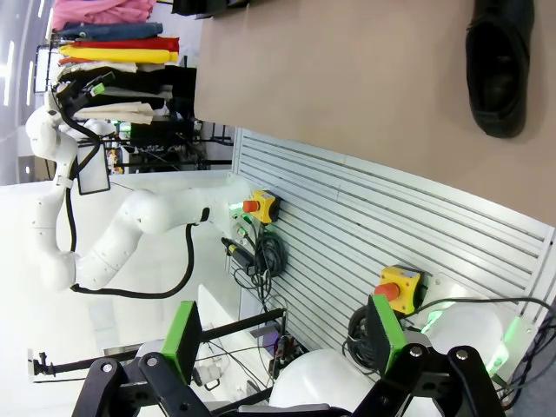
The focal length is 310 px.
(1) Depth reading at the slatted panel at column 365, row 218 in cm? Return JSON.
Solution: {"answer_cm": 69.3}
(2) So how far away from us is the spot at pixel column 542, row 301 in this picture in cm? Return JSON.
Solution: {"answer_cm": 37.7}
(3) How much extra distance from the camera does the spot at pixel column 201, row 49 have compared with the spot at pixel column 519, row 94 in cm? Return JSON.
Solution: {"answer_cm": 72.8}
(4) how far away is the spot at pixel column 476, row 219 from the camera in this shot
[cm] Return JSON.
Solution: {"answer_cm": 48.4}
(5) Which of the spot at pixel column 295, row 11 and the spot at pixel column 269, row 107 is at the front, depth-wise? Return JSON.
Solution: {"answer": "spot at pixel column 295, row 11"}
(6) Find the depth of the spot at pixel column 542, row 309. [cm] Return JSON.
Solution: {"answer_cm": 37.9}
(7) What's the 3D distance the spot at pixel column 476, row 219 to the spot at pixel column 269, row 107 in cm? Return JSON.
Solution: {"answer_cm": 50.4}
